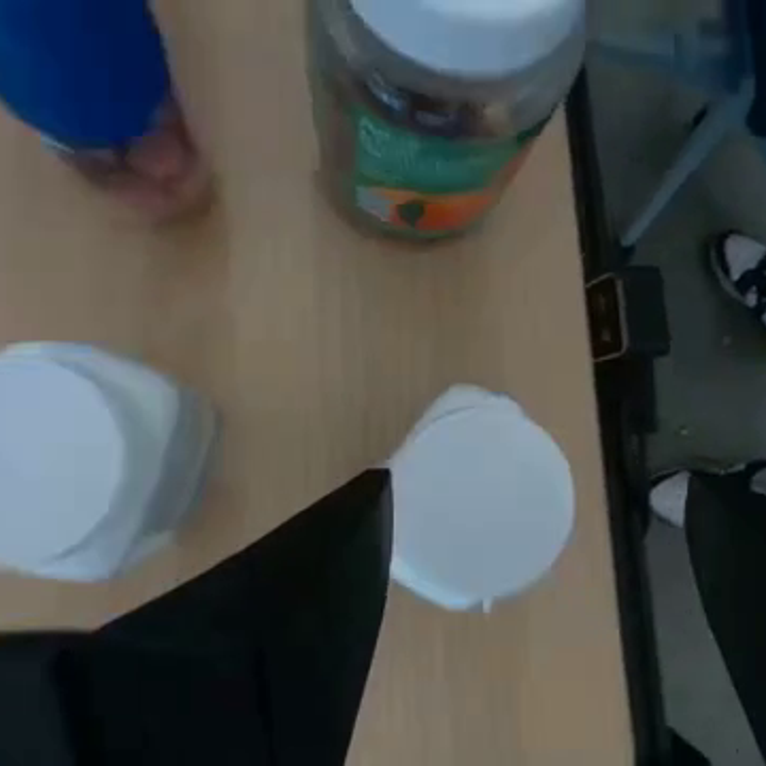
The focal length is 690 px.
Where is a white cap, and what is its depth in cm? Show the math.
Pixel: (7, 439)
Edges: (9, 356), (9, 567)
Size in the image = 567 - 356 = 211 px
Physical size: about 3.9 cm
Depth = focal length * physical size / size in the image = 690 * 3.9 / 211 = 12.8 cm
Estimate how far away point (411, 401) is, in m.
0.225
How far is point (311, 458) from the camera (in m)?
0.217
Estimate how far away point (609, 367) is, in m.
0.367
